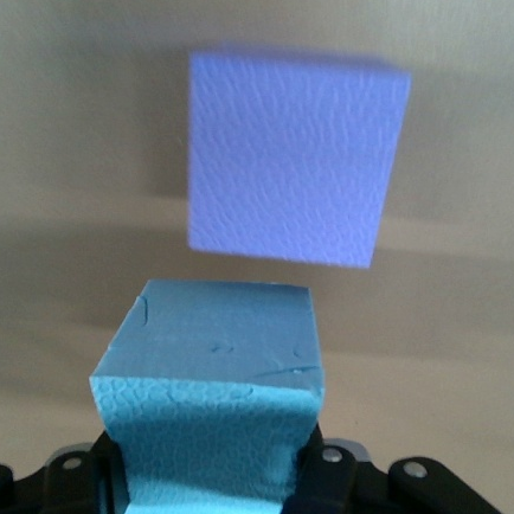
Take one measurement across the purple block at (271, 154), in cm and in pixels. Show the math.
Physical size ≈ 6.0 cm
Edge pixels: (190, 147), (392, 165)
Size in pixels = √((392 − 190)² + (165 − 147)²) = 203 px
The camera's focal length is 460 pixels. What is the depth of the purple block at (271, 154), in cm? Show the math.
Depth = focal length × physical size ÷ size in pixels = 460 × 6.0 ÷ 203 = 13.6 cm
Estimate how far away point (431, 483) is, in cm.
10.1
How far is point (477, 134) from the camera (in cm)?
18.6
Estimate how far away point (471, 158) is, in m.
0.191
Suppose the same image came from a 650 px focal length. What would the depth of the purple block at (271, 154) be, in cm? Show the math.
Depth = focal length × physical size ÷ size in pixels = 650 × 6.0 ÷ 203 = 19.2 cm
